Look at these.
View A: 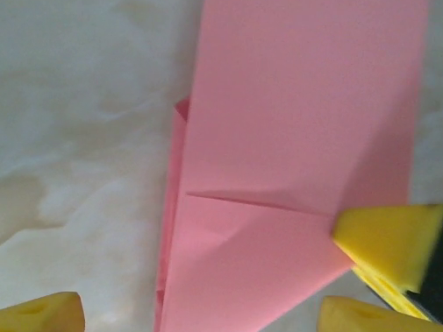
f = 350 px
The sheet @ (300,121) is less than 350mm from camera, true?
yes
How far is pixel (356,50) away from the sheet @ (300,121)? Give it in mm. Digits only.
39
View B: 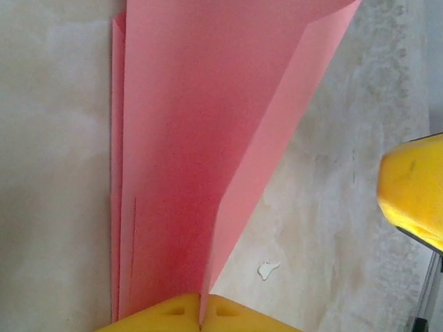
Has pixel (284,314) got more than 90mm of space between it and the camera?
yes
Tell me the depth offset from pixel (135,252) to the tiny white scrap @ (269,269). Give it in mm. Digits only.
57
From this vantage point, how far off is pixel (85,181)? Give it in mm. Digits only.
75
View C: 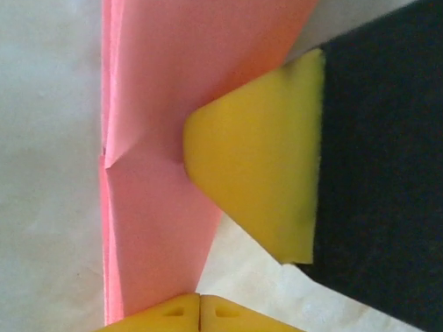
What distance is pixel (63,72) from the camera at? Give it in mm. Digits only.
67
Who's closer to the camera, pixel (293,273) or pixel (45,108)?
pixel (45,108)
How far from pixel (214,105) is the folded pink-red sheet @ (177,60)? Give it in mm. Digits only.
18
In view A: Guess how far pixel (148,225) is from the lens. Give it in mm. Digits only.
164
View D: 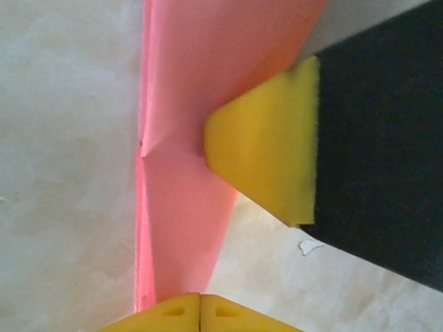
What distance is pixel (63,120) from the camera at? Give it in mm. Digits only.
78
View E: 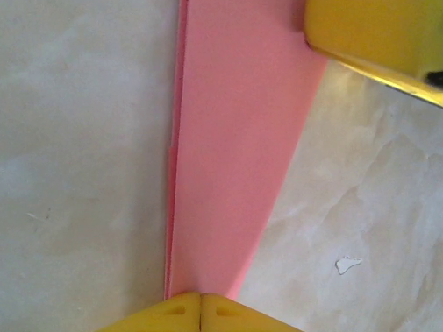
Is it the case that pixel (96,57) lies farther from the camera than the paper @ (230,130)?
no
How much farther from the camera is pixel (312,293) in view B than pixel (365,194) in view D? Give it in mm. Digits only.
105
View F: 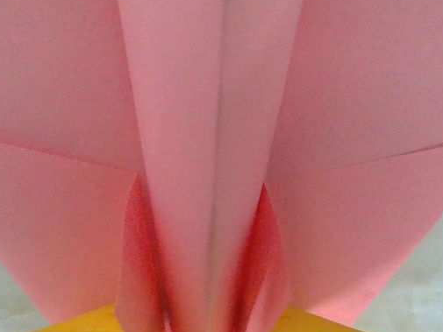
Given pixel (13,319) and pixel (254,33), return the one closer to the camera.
pixel (254,33)
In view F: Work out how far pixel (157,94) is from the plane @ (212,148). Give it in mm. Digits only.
15
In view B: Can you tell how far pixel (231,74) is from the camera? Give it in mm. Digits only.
89
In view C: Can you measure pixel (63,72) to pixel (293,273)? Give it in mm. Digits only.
101
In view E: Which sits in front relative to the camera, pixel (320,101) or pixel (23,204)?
pixel (23,204)
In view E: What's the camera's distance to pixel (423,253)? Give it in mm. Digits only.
173
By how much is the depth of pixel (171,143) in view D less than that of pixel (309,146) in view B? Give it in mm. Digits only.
74
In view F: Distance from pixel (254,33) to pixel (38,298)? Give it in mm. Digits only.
83
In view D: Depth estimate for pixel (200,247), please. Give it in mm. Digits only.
108
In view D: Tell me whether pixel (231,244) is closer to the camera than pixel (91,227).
no
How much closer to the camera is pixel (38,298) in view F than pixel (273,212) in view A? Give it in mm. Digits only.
59
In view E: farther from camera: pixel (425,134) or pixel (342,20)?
pixel (425,134)
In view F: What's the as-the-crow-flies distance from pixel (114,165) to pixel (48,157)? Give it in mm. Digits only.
16
